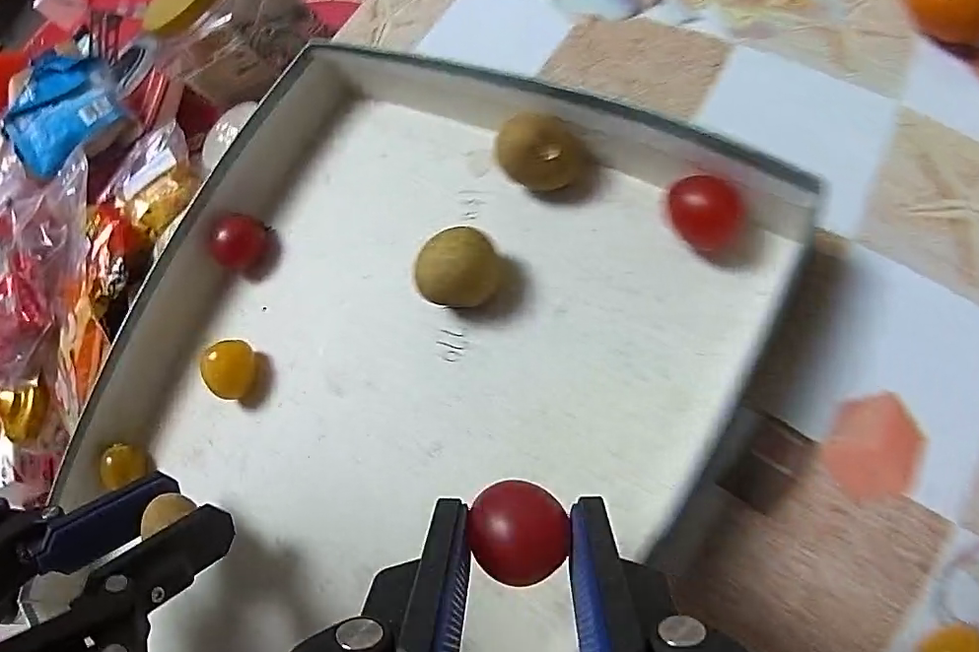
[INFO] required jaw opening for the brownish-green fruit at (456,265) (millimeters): 26
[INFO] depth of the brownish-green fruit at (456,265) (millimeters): 175
